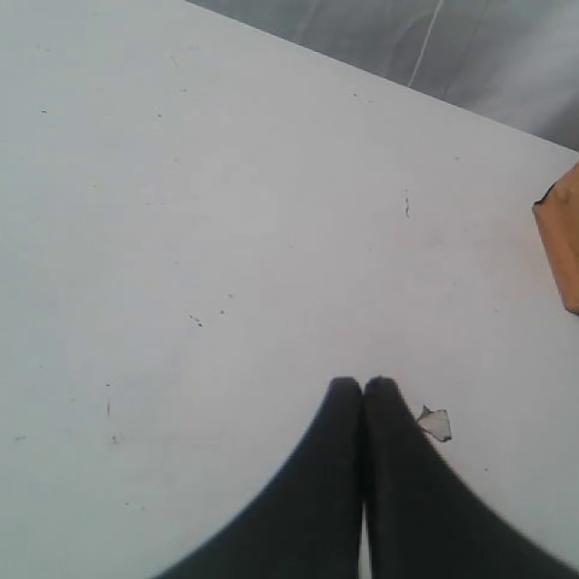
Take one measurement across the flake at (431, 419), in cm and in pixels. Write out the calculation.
True size: about 1.8 cm
Endpoints: (420, 413), (451, 430)
Size in pixels = sqrt((451 - 420)^2 + (430 - 413)^2) = 35 px
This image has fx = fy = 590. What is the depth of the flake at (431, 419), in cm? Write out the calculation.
Distance = focal length * true size / size in pixels = 590 * 1.8 / 35 = 30.3 cm
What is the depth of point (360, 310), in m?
0.368
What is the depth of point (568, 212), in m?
0.487
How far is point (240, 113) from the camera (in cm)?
50.0
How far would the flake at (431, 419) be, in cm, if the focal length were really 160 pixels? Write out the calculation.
Distance = focal length * true size / size in pixels = 160 * 1.8 / 35 = 8.2 cm
